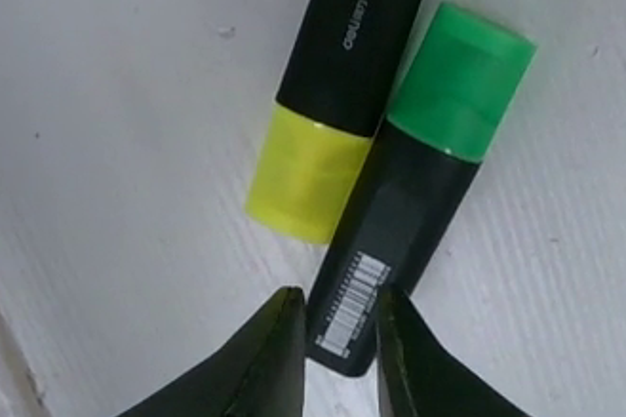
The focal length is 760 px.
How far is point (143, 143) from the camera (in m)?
0.217
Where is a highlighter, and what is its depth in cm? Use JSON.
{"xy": [360, 12], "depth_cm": 18.0}
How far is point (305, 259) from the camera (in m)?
0.216
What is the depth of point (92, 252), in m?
0.232
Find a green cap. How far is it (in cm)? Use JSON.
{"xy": [470, 63], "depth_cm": 17.6}
